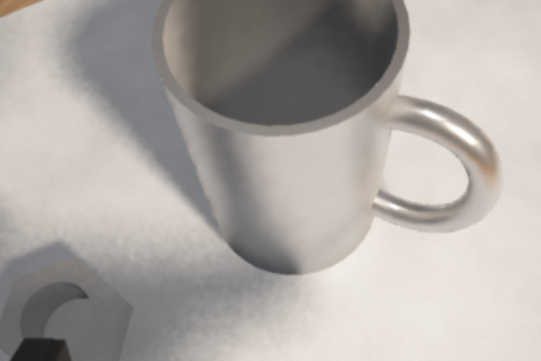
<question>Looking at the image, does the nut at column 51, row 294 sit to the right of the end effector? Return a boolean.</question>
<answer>False</answer>
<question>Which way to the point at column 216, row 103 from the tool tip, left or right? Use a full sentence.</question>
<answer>With the gripper as reference, the point at column 216, row 103 sits to the left.</answer>
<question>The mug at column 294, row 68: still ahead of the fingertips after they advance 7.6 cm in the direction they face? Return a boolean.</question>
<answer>True</answer>
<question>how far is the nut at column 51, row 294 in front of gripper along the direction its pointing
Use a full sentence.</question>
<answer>The approach depth from the fingertips to the nut at column 51, row 294 is about 8.5 cm.</answer>
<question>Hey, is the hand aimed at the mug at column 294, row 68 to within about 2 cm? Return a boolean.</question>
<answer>True</answer>
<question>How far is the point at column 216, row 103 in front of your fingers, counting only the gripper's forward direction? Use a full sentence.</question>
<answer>The forward distance from the fingertips along the tool axis to the point at column 216, row 103 is 11.7 cm.</answer>
